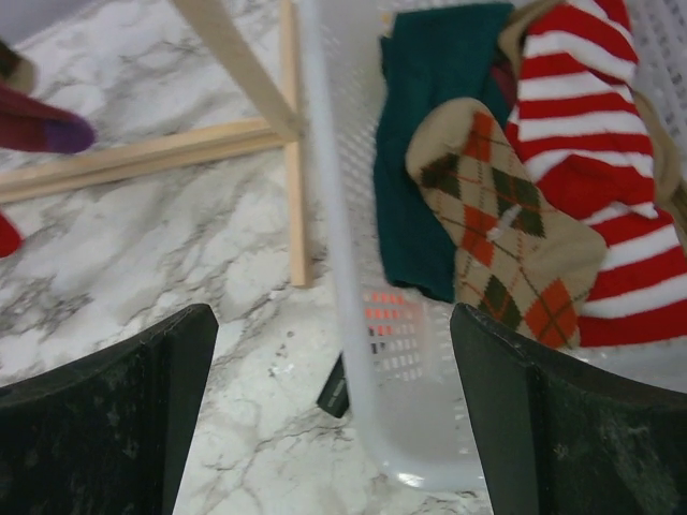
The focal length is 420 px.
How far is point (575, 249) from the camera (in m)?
0.259
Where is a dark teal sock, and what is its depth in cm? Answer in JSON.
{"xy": [404, 231], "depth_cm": 28.8}
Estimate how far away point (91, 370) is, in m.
0.087
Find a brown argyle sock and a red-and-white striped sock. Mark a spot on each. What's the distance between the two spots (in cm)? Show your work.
Brown argyle sock: pixel (505, 247), depth ≈ 27.7 cm
Red-and-white striped sock: pixel (590, 140), depth ≈ 26.9 cm
Offset in the image plane ≈ 8.8 cm
Depth offset = 27.7 - 26.9 = 0.8 cm
Straight-line distance = √(offset in the image plane² + depth offset²) = √(8.8² + 0.8²) = 8.8 cm
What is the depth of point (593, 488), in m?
0.065
